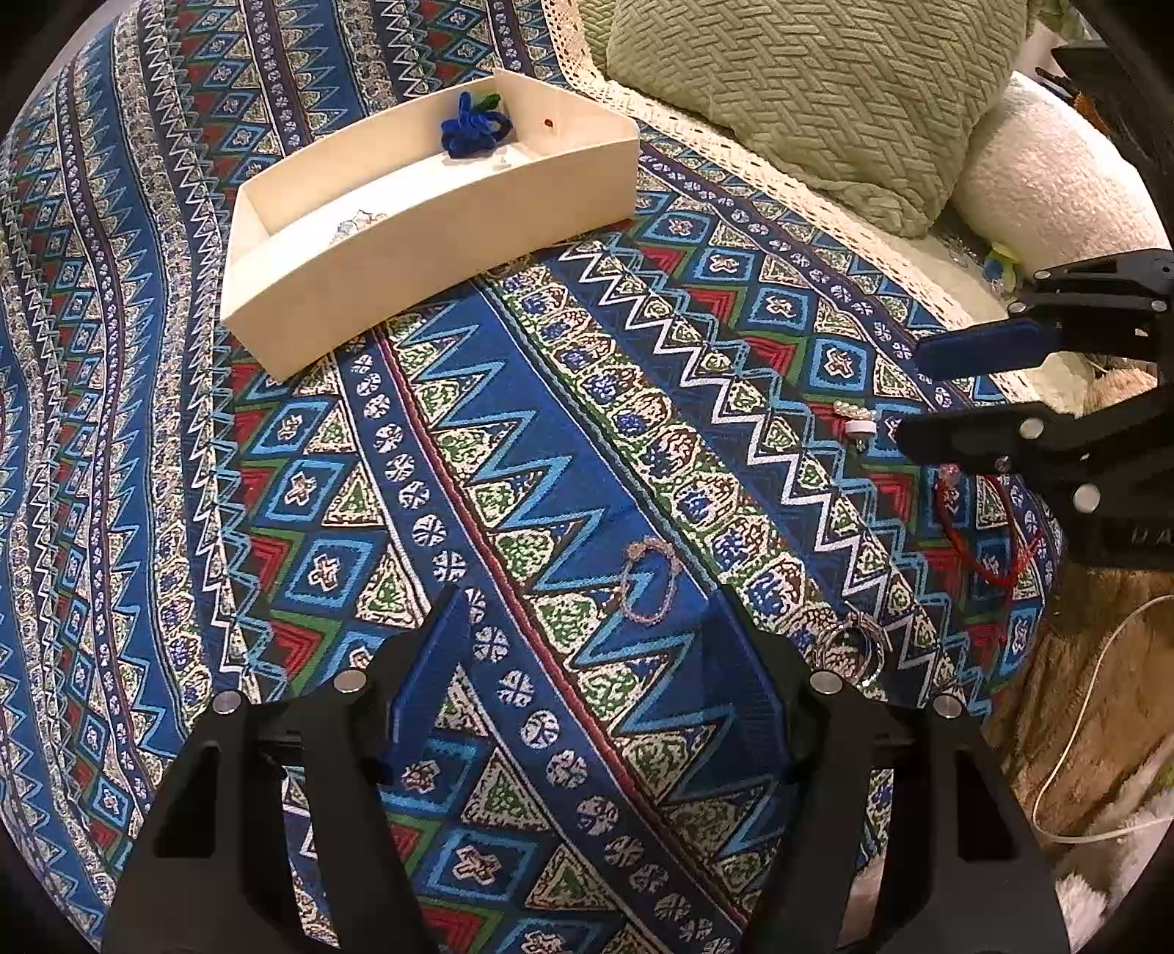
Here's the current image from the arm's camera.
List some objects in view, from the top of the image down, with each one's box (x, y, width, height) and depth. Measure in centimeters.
white box: [221, 70, 418, 310], 22.1 cm
blue velvet scrunchie: [441, 92, 71, 67], 23.0 cm
silver jewelry: [784, 604, 108, 85], 11.6 cm

